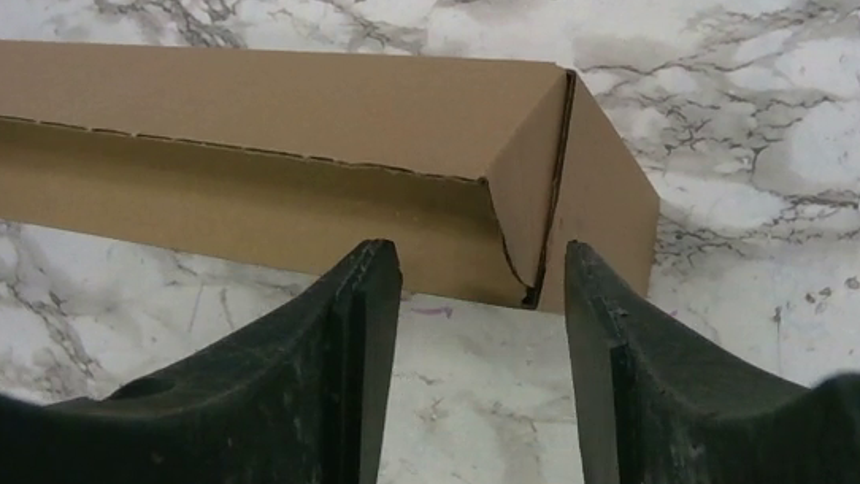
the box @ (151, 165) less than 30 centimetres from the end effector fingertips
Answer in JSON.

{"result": true}

